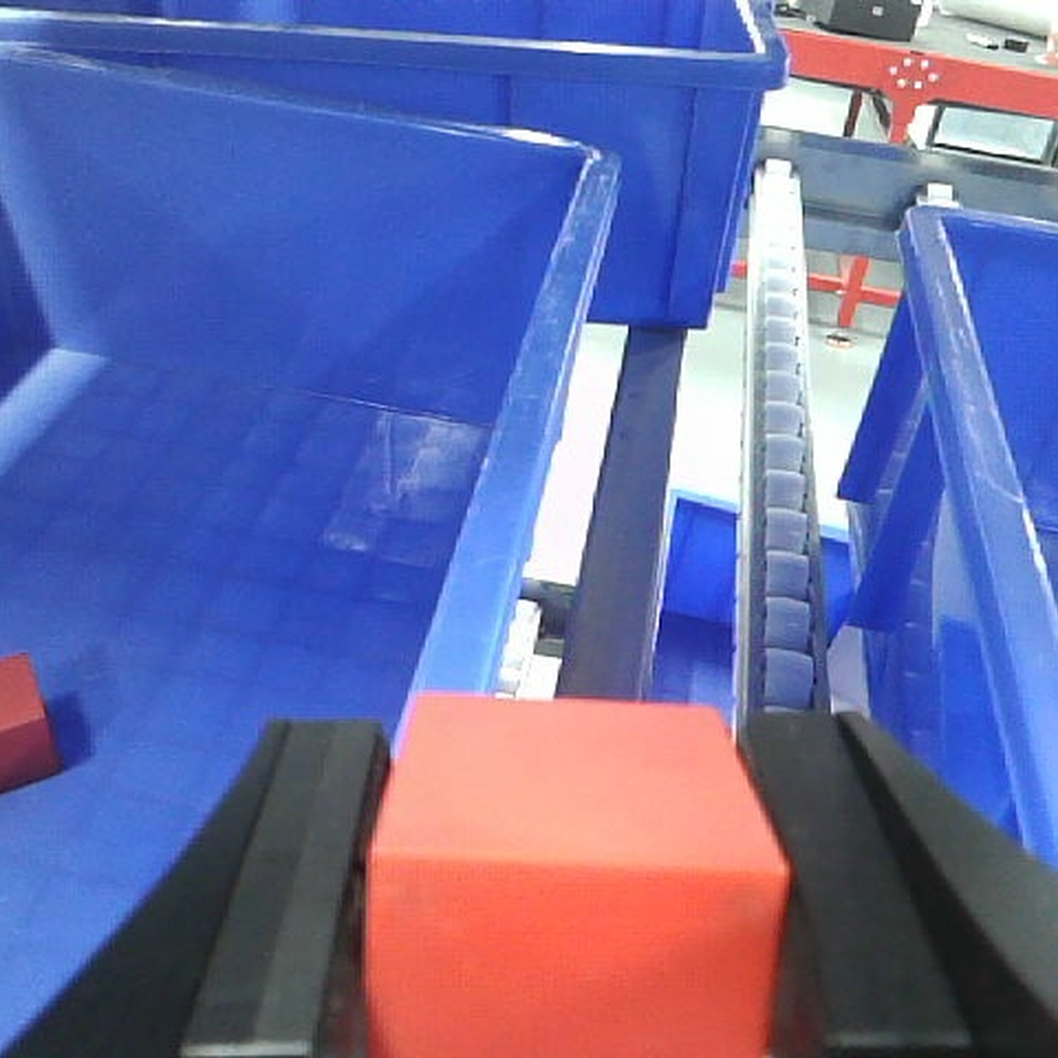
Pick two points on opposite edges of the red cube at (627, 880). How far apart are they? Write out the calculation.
Real size ≈ 3.3 cm
Endpoints: (368, 873), (791, 886)
Apparent size = sqrt((791 - 368)^2 + (886 - 873)^2) = 423 px
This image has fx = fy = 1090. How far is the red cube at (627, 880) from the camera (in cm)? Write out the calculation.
Depth = focal length * real size / apparent size = 1090 * 3.3 / 423 = 8.5 cm
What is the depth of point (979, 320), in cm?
56.1
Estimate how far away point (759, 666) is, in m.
0.528
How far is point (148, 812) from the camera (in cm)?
41.2
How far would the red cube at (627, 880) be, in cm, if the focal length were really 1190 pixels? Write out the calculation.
Depth = focal length * real size / apparent size = 1190 * 3.3 / 423 = 9.3 cm
